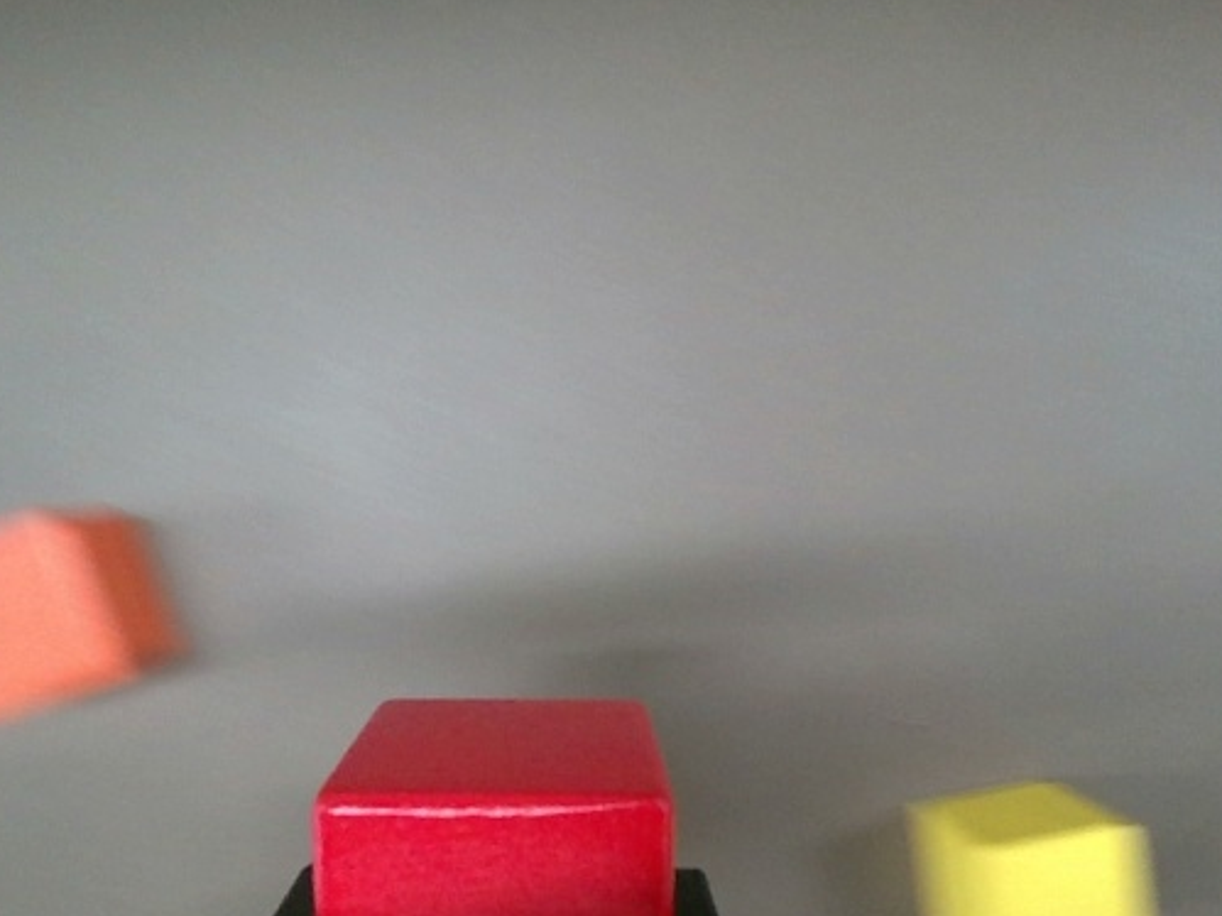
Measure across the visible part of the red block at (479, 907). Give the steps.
Actual size ≈ 5.3 cm
Edge pixels: (317, 907), (672, 907)
Size in the image = 672 - 317 = 355 px
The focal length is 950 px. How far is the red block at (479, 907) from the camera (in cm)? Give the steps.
Depth = focal length * actual size / size in the image = 950 * 5.3 / 355 = 14.2 cm
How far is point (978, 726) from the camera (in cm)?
34.4
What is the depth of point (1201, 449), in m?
0.340
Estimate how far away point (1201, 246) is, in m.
0.334
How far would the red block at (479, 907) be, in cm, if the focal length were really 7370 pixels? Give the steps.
Depth = focal length * actual size / size in the image = 7370 * 5.3 / 355 = 110.0 cm
